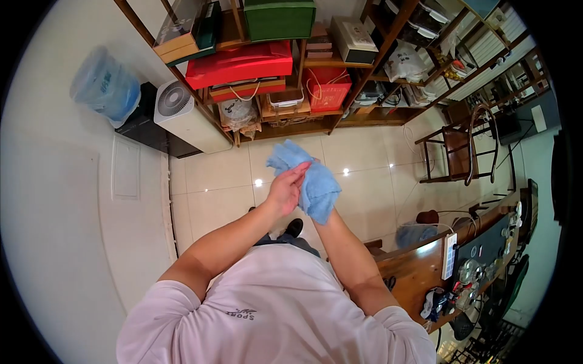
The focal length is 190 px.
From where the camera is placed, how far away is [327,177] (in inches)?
18.33

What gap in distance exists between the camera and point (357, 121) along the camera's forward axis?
1.464m

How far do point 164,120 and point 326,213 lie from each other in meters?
0.886

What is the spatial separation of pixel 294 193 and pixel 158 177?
137.3 cm

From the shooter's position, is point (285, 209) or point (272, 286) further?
point (285, 209)

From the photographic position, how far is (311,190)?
46.4 cm

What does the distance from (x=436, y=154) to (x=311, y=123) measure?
147.7cm

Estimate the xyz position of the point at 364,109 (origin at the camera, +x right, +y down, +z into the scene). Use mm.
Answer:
(683, -576, 1381)

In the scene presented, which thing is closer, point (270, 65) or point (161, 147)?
point (270, 65)

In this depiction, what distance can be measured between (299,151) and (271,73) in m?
0.321

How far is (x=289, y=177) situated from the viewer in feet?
1.566

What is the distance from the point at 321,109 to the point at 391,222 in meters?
1.206

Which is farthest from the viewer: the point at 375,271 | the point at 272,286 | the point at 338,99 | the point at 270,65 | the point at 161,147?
the point at 161,147

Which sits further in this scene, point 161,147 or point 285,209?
point 161,147

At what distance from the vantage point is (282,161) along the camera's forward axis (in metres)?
0.498

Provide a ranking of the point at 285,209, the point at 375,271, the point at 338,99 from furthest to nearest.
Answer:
1. the point at 338,99
2. the point at 285,209
3. the point at 375,271

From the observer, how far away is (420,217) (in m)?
1.468

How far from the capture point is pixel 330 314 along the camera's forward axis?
0.705 feet

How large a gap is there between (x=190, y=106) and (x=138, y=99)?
33.8cm

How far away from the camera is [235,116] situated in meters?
1.007

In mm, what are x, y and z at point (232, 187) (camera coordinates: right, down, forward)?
(-408, 79, 1496)

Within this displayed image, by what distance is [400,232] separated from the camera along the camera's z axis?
56.37 inches

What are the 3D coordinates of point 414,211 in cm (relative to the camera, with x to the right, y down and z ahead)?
(132.1, 33.7, 151.2)
